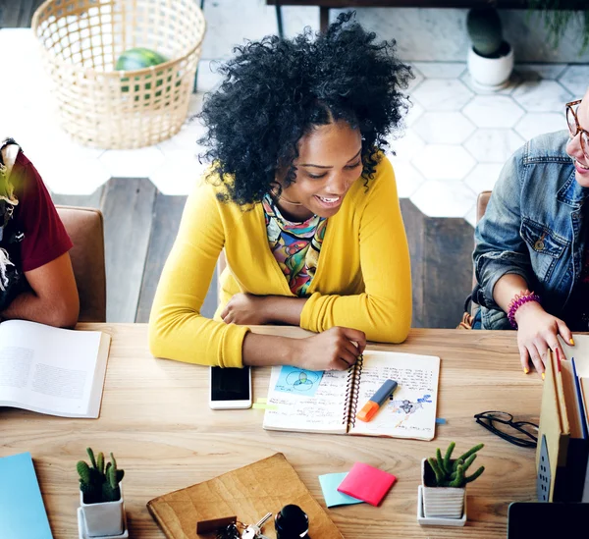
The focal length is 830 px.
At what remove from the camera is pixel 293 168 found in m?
1.58

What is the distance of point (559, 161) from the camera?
168cm

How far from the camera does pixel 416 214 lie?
3.03 meters

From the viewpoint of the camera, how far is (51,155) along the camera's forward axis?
129 inches

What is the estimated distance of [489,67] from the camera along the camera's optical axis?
356 cm

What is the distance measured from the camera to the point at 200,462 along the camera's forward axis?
1403 millimetres

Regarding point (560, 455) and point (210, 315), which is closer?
point (560, 455)

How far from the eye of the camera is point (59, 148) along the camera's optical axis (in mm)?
3320

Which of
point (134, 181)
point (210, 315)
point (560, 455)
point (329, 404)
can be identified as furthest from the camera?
point (134, 181)

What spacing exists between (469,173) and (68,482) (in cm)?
226

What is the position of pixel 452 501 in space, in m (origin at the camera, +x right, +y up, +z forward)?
(0.24, -0.36, 1.27)

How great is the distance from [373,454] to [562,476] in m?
0.32

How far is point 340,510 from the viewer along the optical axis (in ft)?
4.38

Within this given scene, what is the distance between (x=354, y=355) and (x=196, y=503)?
41 cm

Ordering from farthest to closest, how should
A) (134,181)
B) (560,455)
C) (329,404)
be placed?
(134,181), (329,404), (560,455)

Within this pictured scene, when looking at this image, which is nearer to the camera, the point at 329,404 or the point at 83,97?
the point at 329,404

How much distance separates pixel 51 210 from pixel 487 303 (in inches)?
37.6

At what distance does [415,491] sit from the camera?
4.46 feet

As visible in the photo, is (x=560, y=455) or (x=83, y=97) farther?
(x=83, y=97)

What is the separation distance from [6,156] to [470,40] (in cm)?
275

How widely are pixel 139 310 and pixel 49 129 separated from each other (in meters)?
1.13

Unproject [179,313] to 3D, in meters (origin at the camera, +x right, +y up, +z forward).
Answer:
(-0.23, -0.09, 1.64)

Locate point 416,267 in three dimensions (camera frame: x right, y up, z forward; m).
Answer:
(0.42, 0.01, 2.83)
